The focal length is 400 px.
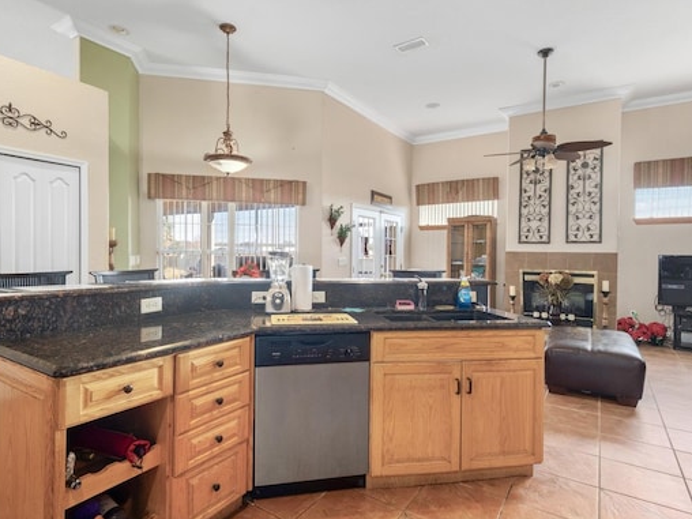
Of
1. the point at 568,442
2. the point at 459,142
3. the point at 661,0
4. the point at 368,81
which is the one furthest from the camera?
the point at 459,142

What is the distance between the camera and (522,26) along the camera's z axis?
3.97 m

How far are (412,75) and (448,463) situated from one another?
4.53m

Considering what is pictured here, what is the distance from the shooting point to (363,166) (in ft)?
20.4

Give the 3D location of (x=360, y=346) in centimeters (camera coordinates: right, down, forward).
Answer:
(7, 45, 204)

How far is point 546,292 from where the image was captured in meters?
5.69

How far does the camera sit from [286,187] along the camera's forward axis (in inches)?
202

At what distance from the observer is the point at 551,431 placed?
9.47ft

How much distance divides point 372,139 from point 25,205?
4.71 metres

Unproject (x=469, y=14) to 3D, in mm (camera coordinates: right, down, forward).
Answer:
(1140, -2278, 3780)

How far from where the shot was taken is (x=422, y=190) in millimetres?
7541

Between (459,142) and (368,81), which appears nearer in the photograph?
(368,81)

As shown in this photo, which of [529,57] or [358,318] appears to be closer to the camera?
[358,318]

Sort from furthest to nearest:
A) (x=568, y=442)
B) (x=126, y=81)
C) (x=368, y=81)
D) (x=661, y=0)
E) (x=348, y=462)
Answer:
(x=368, y=81) > (x=126, y=81) > (x=661, y=0) > (x=568, y=442) > (x=348, y=462)

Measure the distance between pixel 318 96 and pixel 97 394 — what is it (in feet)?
15.7

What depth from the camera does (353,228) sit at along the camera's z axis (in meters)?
5.93

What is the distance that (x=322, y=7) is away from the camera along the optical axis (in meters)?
3.63

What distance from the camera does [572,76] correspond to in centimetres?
508

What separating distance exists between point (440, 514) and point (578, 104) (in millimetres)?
5745

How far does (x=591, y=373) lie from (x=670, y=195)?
370cm

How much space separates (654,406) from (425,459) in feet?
8.15

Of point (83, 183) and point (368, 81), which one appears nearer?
point (83, 183)

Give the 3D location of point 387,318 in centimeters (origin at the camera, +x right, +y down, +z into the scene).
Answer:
(25, 36, 247)
